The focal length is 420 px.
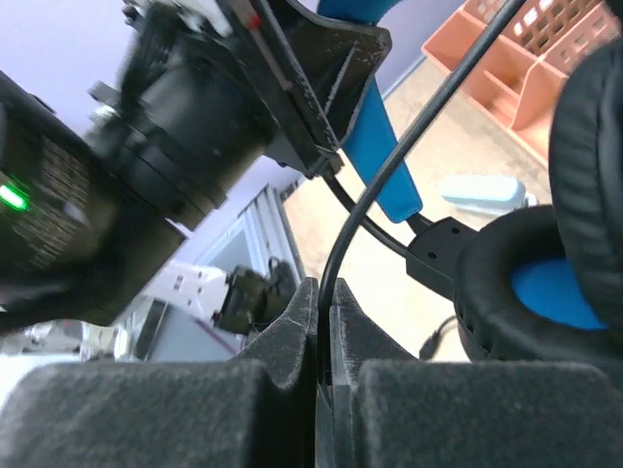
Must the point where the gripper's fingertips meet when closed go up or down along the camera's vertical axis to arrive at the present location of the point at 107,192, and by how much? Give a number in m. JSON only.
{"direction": "up", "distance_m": 0.032}

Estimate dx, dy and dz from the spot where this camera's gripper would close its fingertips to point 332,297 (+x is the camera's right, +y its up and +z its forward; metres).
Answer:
(0.001, 0.000, -0.030)

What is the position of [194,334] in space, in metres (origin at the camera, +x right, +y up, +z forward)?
(-0.225, -0.195, 0.822)

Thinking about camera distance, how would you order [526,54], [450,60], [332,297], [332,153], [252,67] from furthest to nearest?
[450,60], [526,54], [332,153], [252,67], [332,297]

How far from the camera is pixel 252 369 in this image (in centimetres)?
3.5

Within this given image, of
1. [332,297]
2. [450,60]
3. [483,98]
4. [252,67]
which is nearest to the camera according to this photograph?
[332,297]

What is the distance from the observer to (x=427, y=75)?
65.1cm

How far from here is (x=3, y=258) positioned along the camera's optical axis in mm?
112

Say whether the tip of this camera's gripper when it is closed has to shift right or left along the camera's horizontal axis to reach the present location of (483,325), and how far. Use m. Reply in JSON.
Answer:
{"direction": "right", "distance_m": 0.066}

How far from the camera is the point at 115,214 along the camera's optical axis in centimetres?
15.2

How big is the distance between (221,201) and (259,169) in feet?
2.137

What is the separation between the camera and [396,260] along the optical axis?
55.5cm

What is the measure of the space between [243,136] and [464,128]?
461 millimetres

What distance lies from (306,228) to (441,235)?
48.7 centimetres

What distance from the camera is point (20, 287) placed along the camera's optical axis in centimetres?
12.7

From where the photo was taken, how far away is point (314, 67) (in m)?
0.198

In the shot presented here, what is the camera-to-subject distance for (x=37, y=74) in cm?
61.7

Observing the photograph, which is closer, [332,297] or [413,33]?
[332,297]

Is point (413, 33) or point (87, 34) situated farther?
point (413, 33)

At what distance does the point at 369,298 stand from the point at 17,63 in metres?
0.585

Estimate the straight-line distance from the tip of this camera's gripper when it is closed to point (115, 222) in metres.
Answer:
0.077

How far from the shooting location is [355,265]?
603 mm

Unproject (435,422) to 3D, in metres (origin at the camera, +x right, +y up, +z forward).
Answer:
(0.009, -0.014, 0.030)

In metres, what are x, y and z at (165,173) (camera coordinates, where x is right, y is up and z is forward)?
(-0.054, 0.023, 0.160)

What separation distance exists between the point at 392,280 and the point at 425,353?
4.30 inches

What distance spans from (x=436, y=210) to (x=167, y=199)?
0.437 metres
